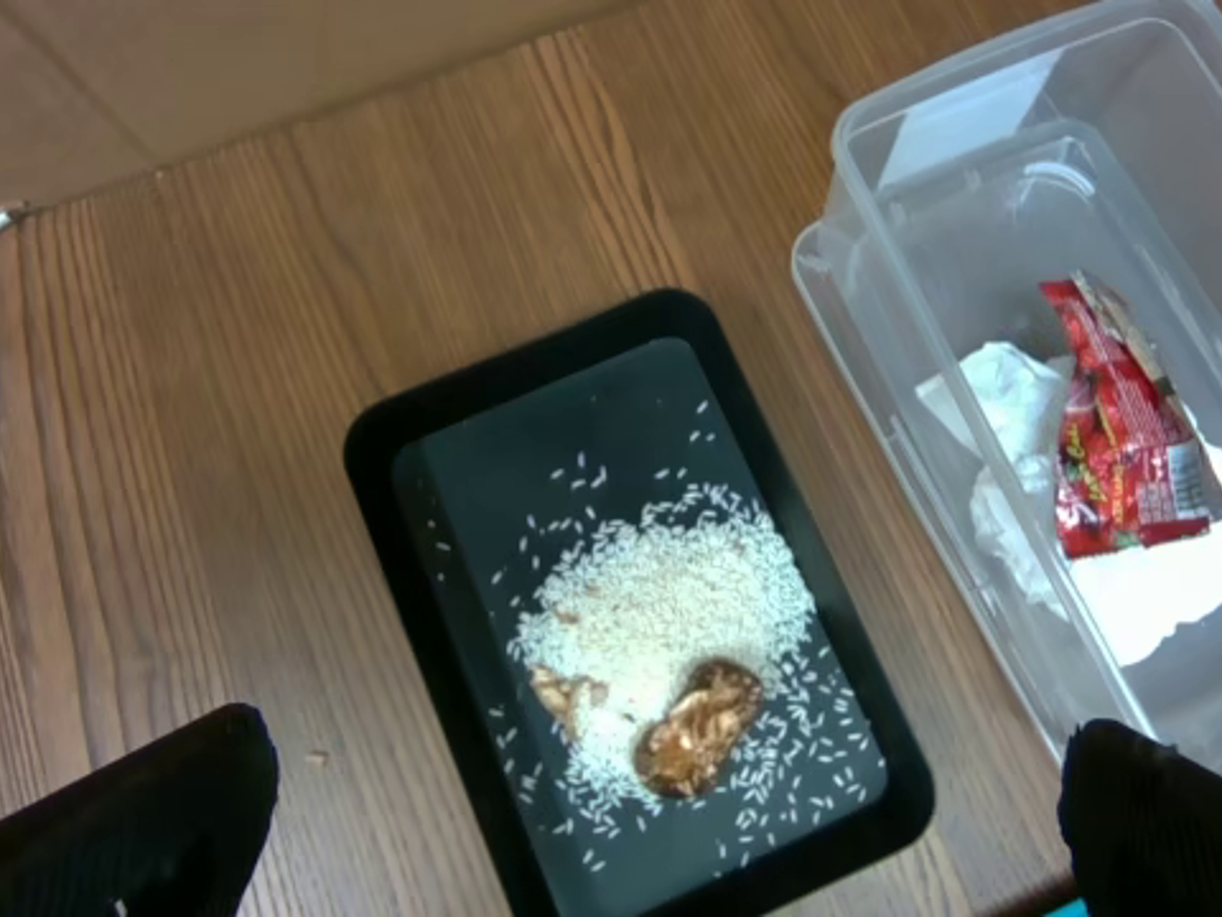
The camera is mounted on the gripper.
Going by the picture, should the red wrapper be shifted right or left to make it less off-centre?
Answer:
left
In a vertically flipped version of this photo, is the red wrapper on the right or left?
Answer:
right
